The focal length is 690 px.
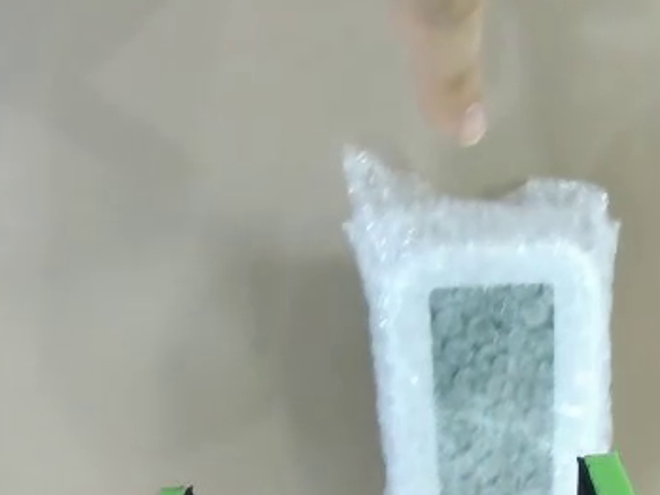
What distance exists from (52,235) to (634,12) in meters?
0.266

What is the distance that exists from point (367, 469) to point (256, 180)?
0.133 meters

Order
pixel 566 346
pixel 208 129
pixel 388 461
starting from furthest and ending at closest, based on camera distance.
pixel 208 129, pixel 388 461, pixel 566 346

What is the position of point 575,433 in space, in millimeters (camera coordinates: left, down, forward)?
(-83, 62, 215)

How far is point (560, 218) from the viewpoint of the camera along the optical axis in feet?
0.709

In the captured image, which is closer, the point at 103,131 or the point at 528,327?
the point at 528,327

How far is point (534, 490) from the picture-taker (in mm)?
221

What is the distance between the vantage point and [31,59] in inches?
11.28

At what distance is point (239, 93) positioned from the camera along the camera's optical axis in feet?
0.895

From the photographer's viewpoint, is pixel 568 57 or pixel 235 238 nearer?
pixel 568 57

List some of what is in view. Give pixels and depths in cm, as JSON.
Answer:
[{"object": "wrapped clock", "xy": [486, 416], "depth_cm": 22.0}]

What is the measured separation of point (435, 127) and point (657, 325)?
0.397 feet

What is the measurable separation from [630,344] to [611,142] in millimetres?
83

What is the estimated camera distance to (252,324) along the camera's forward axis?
11.32 inches

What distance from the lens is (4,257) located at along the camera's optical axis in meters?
0.305

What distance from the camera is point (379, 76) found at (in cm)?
26.2

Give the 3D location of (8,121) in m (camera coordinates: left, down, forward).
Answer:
(0.150, -0.060, 0.293)

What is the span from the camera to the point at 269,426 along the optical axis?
29.4 cm
